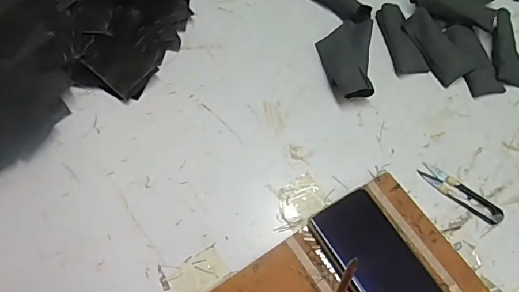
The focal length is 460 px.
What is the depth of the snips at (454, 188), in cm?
51.6
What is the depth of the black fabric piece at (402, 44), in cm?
59.8
